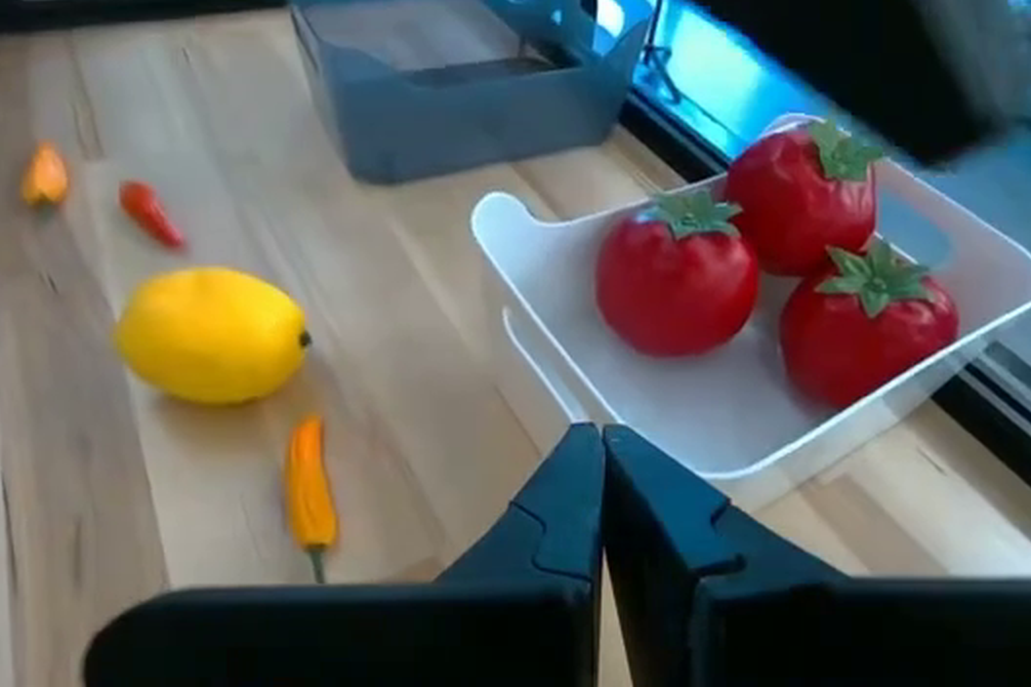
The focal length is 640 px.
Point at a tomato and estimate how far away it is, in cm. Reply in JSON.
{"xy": [676, 264], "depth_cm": 24.8}
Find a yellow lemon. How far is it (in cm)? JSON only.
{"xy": [211, 338], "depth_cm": 23.2}
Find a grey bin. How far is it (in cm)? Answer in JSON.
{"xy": [528, 96], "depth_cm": 36.1}
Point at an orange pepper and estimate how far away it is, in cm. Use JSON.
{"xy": [45, 182], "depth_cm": 31.9}
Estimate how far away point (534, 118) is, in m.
0.38
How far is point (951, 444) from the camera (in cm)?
28.3
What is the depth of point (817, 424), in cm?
27.4
